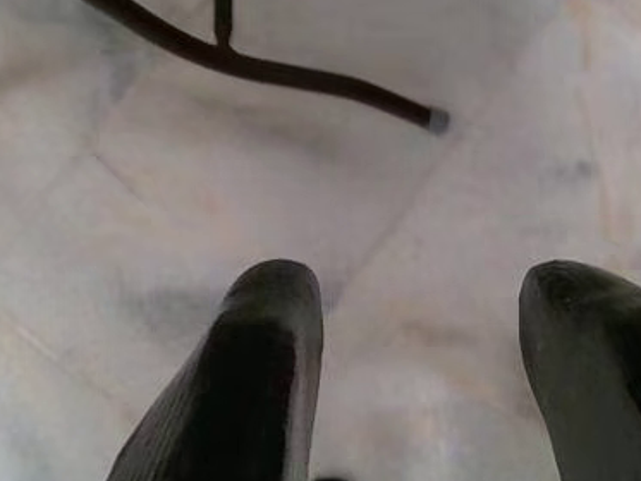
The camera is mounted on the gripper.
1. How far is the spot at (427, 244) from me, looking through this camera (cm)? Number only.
69.7
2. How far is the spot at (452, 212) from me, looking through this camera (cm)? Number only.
70.3
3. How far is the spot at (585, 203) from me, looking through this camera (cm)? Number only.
69.6
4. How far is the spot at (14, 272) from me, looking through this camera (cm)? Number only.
72.5
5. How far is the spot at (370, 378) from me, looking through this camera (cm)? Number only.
66.8
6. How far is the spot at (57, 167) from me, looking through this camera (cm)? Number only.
75.2
